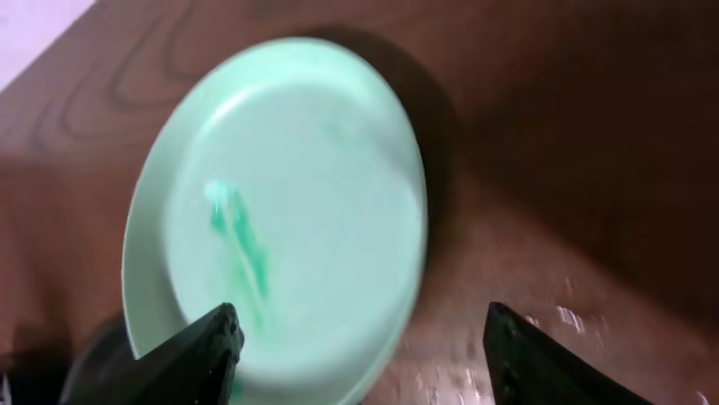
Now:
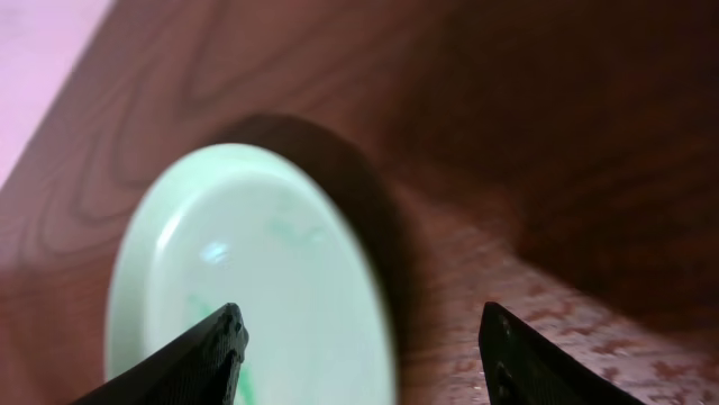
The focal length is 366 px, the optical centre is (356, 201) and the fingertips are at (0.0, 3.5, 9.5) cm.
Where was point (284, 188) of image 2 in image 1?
[342, 95]
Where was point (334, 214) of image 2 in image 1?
[395, 117]
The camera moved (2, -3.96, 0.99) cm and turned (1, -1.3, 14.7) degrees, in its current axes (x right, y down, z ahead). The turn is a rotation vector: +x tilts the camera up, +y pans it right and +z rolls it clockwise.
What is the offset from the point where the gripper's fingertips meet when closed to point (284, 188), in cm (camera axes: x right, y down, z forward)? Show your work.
Match in image 1: (342, 95)
Lens distortion: small
With the camera's turn undone = (342, 95) rotated by (-1, 1.3, -14.7) degrees = (325, 108)
Disparity in y = 108 − 188 = -80 px
Pixels from centre = 108 − 201 = -93 px
Depth = (focal length × move down − pixels from centre × move ahead) ÷ disparity = (366 × (-3.96) − (-93) × 0.99) ÷ (-80) = (-1449.36 − (-92.07)) ÷ (-80) = -1357.29 ÷ (-80) = 17.0 cm
Right of the camera = (x − centre x) × depth ÷ focal length = (284 − 356) × 17.0 ÷ 366 = -3.3 cm
Down from the camera = (y − centre y) × depth ÷ focal length = (188 − 201) × 17.0 ÷ 366 = -0.6 cm
From the fingertips = (right, down, depth) − fingertips = (-3.3, -0.6, 17.0) − (0.0, 3.5, 9.5) = (-3.3, -4.1, 7.5) cm
Between the fingers? no
